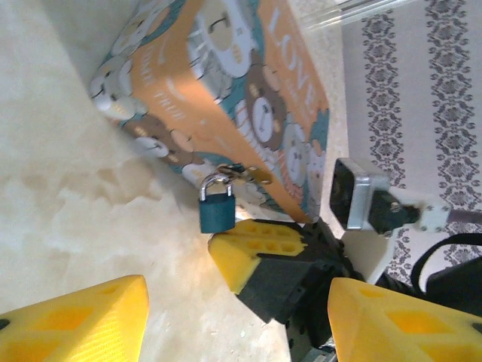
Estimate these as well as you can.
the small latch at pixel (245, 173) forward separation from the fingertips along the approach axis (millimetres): 97
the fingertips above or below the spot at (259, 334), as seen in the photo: above
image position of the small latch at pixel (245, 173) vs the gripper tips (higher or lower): higher
